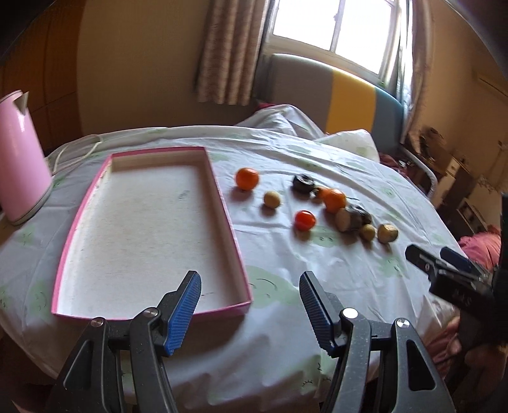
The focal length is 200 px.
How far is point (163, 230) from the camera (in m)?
0.23
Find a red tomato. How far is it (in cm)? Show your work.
Location: (304, 218)
Opposite edges: (294, 220), (316, 220)
Size in the image = 316 - 294 = 22 px
True size: about 3.1 cm
Depth = focal length * true size / size in the image = 200 * 3.1 / 22 = 28.2 cm
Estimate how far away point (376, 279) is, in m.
0.21
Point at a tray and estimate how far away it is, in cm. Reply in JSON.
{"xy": [152, 218], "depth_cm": 24.0}
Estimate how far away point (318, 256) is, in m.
0.24
